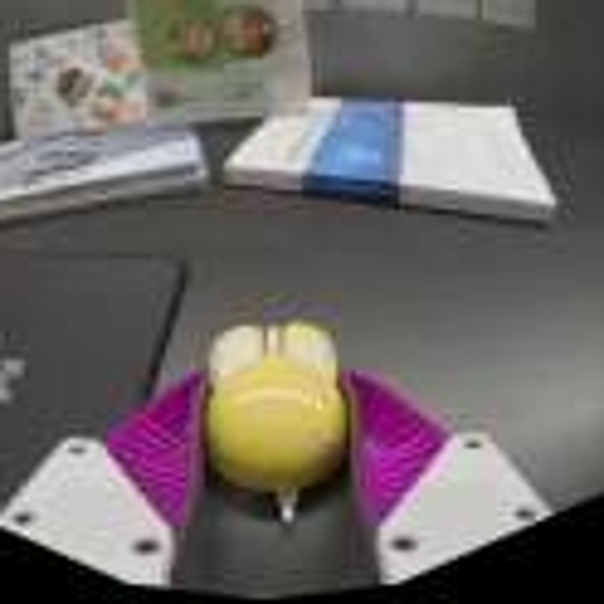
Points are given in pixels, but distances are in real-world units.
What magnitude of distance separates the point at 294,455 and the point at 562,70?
67.1cm

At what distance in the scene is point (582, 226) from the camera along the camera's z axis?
32.6 centimetres

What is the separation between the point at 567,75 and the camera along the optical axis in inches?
19.67

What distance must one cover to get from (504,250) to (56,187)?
395mm

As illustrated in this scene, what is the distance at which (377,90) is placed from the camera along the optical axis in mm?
531

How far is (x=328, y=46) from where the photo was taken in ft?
1.61

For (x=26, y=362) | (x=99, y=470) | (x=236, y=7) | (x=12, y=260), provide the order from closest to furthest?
(x=99, y=470) → (x=26, y=362) → (x=12, y=260) → (x=236, y=7)

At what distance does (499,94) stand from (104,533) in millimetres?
664

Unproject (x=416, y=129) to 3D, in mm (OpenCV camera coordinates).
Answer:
(128, -181, 424)

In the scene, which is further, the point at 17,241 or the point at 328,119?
the point at 328,119

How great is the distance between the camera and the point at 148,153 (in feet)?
1.34

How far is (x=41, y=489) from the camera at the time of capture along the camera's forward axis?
77 millimetres

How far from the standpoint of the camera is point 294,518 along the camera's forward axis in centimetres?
16.1

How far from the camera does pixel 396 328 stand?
24.5 centimetres

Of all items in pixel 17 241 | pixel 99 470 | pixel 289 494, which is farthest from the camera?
pixel 17 241

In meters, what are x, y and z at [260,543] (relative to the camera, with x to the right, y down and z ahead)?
(-0.014, 0.100, 0.152)

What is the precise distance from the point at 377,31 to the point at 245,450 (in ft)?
1.77

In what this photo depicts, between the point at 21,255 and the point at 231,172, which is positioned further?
the point at 231,172

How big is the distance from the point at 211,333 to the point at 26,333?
119 millimetres

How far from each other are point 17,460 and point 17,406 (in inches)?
1.40

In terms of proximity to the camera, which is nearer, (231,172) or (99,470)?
(99,470)

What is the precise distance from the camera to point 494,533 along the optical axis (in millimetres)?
68

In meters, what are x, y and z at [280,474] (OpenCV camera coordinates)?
(-0.006, 0.060, 0.137)
